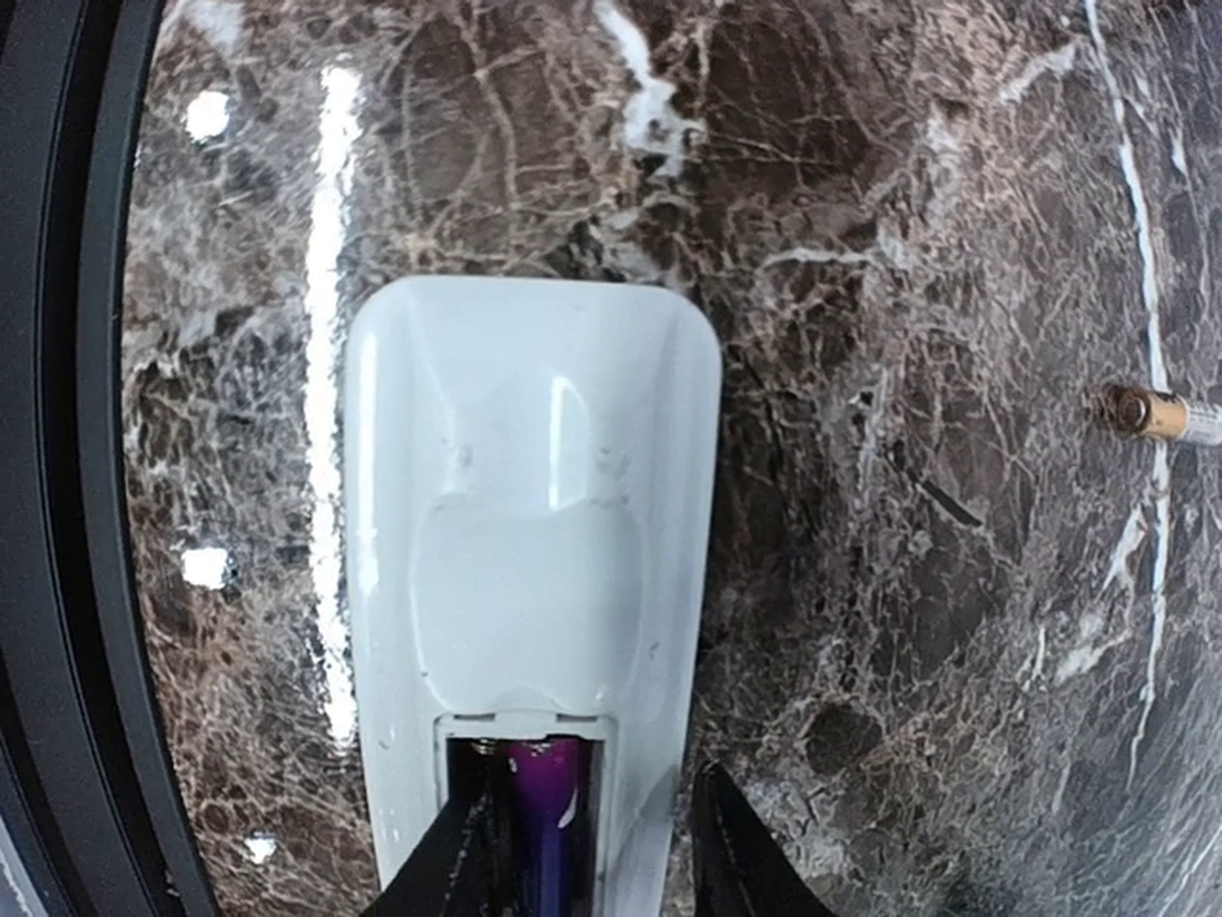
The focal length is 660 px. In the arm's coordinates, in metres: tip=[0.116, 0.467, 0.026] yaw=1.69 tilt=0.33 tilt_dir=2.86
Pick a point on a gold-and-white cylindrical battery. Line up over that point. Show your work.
Gold-and-white cylindrical battery: at (1142, 411)
Spot straight below the gripper: (595, 792)
Offset right in the image: about 0.114 m
Offset up in the image: about 0.060 m
Image right, in the arm's axes = (cos(yaw), sin(yaw)) = (cos(1.69), sin(1.69)) = (-0.119, 0.993)
Image up, in the arm's axes = (-sin(yaw), cos(yaw)) = (-0.993, -0.119)
Move = offset right * image right + offset up * image up = 0.114 * (-0.119, 0.993) + 0.060 * (-0.993, -0.119) = (-0.073, 0.106) m
Goal = tip + move = (0.116, 0.467) + (-0.073, 0.106) = (0.043, 0.573) m
Distance to move = sqrt((-0.073)^2 + 0.106^2) = 0.129 m
Already lined up (within 0.02 m)? 0.129 >= 0.02, so no
